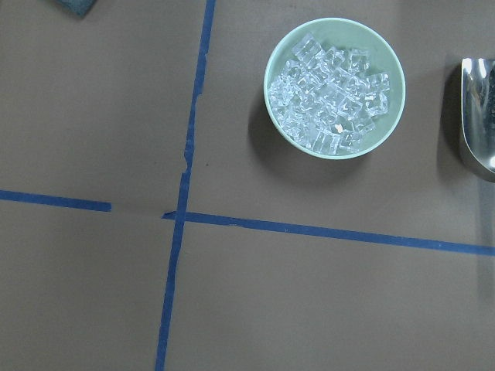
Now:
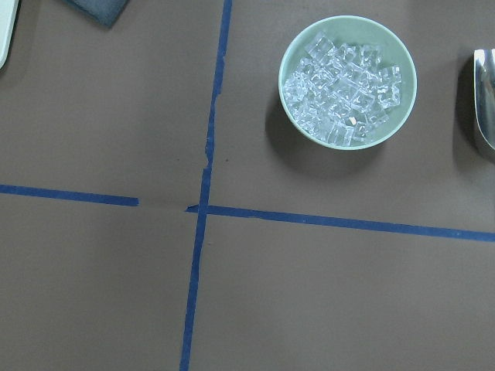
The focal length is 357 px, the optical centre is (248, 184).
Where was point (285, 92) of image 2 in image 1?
[270, 95]
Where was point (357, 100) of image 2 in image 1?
[344, 106]
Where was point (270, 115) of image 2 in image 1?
[253, 118]
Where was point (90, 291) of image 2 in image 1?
[57, 302]
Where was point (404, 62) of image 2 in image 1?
[393, 69]
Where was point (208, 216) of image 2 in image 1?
[186, 223]
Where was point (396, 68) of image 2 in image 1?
[384, 75]
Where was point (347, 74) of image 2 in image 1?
[335, 79]
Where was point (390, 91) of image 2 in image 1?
[377, 99]
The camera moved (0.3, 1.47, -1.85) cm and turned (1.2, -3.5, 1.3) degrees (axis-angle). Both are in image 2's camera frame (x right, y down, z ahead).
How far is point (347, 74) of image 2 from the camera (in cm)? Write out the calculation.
Match in image 1: (335, 79)
Lens distortion: small
Corrected for the turn = (335, 79) rotated by (-1.2, 3.5, -1.3) degrees = (356, 83)
Shift in x = 356 - 347 = 9 px, too small to triangulate
Depth by eye ≈ 37.3 cm
